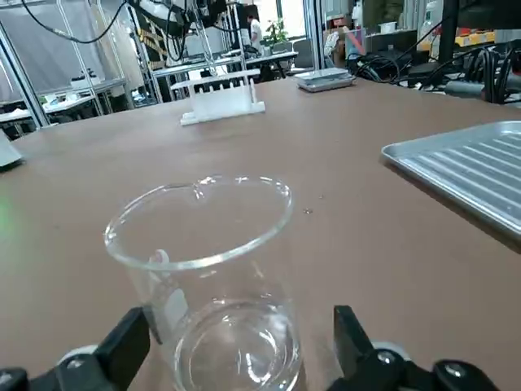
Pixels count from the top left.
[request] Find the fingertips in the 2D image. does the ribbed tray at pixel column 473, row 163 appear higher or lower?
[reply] higher
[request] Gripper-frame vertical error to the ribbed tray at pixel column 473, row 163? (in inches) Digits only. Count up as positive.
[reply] 2.7
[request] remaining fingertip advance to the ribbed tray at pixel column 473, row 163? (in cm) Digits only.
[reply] 19.9
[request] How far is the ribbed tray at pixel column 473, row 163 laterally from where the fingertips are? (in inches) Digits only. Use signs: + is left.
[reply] -9.5
